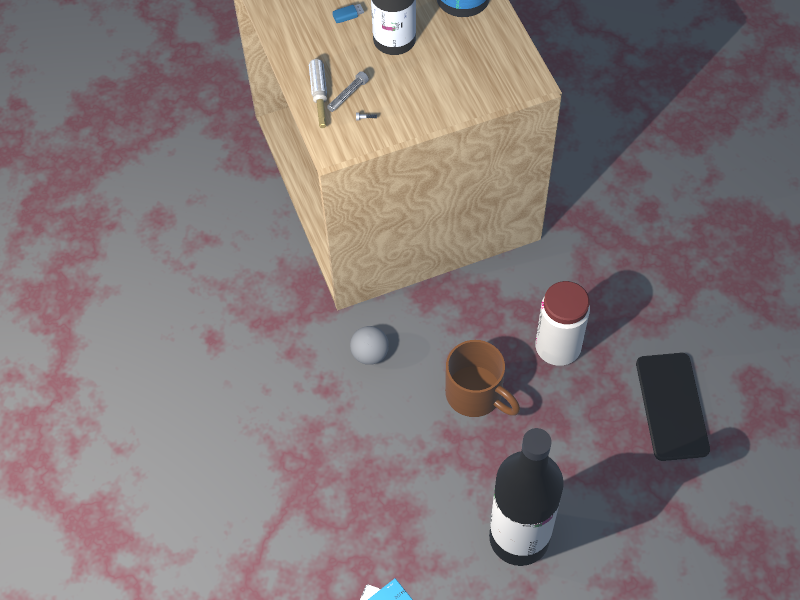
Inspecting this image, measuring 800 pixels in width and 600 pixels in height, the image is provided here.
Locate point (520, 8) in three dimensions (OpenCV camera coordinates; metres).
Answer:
(0.190, -0.460, 2.044)

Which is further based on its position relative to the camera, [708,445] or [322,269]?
[322,269]

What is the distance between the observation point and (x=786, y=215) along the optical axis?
72.65 inches

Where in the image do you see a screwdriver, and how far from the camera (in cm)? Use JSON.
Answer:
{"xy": [318, 88], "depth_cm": 154.4}

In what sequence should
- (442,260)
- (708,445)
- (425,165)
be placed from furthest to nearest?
(442,260) → (708,445) → (425,165)

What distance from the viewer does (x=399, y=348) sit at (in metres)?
1.753

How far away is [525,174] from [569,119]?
0.301 meters

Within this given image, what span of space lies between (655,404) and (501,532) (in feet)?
0.998

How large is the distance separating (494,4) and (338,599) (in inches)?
30.06

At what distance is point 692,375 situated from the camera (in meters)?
1.715

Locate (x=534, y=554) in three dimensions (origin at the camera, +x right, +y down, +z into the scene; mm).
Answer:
(163, 309, 1572)

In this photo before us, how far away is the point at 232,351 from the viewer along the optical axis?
5.759 ft

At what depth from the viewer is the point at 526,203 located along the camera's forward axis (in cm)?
173.4

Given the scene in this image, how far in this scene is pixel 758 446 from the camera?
167.3 centimetres

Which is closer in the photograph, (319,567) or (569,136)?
(319,567)

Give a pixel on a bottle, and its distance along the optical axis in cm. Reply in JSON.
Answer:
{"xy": [526, 501], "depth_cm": 142.8}

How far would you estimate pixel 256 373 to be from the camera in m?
1.738

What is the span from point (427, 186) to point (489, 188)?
10.0cm

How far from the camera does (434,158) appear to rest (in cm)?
156.1
